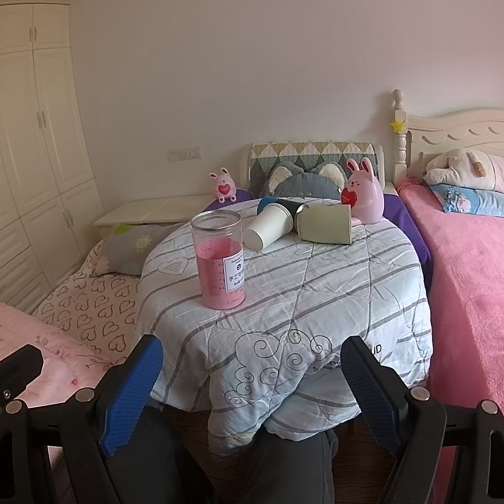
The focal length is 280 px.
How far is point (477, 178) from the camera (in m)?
0.90
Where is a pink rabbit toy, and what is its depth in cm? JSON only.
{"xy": [363, 189], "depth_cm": 54.8}
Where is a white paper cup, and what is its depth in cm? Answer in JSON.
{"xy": [269, 225], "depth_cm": 52.6}
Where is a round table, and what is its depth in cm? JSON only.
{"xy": [299, 301], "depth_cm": 38.6}
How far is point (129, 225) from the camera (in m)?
1.57
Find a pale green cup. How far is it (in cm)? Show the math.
Location: (325, 225)
Edges: (324, 204), (324, 243)
Size in the image = 243 - 204 = 39 px
True size ~ 7.6 cm
Distance from the camera = focal length * true size / size in the image = 280 * 7.6 / 39 = 54.6 cm
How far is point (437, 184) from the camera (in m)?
1.03
